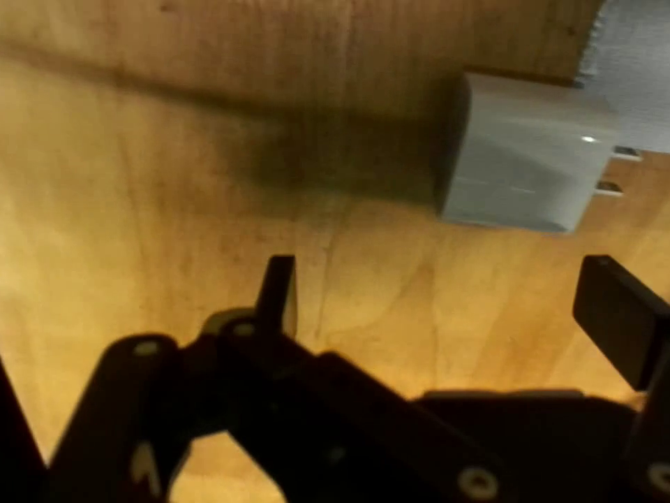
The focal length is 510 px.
What width must the gripper clear to close on the charging adapter?
Answer:
Around 4.5 cm.
distance from camera to the charging adapter?
Answer:
Around 14.9 cm.
Depth of the table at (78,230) from the viewer?
Answer:
Around 20.3 cm.
